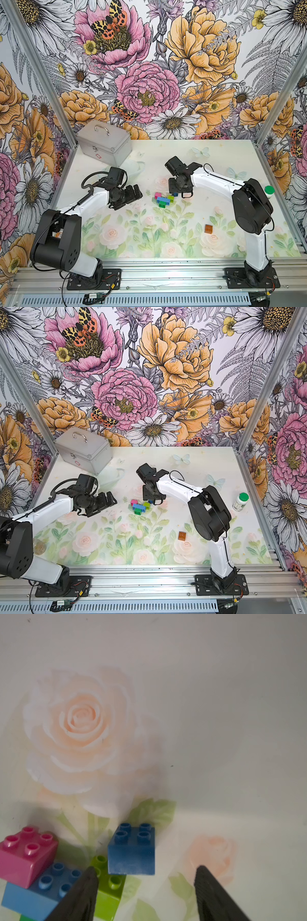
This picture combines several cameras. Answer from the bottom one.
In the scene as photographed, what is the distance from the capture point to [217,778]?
0.147 meters

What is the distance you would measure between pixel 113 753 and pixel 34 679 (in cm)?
8.8

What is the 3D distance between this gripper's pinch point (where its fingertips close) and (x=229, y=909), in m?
0.044

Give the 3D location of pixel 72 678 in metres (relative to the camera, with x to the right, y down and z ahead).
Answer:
(-0.067, -0.067, 0.140)

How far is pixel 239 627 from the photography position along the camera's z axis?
138 mm

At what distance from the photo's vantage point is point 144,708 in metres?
0.141

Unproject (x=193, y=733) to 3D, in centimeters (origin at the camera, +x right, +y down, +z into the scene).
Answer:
(3.3, -2.5, 14.3)

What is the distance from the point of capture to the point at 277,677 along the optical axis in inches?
5.54

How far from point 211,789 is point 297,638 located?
124mm

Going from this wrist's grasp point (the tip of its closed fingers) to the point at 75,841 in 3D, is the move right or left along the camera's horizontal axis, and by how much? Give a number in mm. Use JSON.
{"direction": "left", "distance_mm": 66}

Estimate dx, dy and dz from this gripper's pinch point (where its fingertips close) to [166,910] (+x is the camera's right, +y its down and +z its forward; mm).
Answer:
(16, 72, 65)

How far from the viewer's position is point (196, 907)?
155mm

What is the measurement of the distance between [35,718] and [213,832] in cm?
17.8

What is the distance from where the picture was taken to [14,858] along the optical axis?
12.4 centimetres

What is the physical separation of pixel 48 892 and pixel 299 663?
0.255 meters

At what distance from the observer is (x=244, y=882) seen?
0.155 metres

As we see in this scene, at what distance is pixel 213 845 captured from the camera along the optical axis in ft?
0.499

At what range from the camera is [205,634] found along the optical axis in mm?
139

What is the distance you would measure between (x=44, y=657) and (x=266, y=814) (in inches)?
8.74

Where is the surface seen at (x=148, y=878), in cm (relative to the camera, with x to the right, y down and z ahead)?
(-0.5, 9.6, 15.5)

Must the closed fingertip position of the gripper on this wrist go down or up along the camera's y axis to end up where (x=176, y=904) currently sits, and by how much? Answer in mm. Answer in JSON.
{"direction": "down", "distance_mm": 66}

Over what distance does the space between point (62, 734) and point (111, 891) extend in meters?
0.123
